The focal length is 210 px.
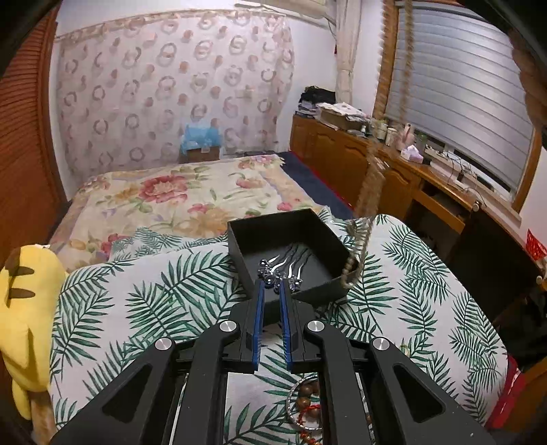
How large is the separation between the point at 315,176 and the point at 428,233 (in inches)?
37.15

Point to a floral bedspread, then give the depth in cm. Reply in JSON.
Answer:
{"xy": [178, 195], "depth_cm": 93.2}

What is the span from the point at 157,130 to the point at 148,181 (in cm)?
90.1

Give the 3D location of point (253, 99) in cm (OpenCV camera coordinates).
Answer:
(-19.4, -129.2, 172.7)

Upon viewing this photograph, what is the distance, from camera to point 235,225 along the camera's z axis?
0.270 m

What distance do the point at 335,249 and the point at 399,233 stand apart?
225 mm

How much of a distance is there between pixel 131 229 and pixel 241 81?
1.667 meters

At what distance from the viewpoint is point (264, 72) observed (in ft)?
5.155

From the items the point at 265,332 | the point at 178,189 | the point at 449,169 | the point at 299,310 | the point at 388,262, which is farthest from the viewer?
the point at 449,169

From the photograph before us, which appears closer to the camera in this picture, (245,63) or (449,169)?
(449,169)

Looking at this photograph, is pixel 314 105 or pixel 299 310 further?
pixel 314 105

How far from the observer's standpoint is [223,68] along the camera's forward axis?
1.438m

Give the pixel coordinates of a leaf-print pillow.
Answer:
(147, 242)

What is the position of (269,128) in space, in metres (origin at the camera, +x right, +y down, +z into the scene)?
(-0.038, -1.073, 1.979)

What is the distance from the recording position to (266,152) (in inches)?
83.07

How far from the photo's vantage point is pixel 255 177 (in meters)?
1.164

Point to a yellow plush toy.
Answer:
(26, 308)

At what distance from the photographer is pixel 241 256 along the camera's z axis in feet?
0.744

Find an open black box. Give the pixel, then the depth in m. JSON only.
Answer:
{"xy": [328, 236], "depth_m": 0.283}

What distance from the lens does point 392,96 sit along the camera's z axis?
4.500ft

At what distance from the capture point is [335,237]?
0.270m
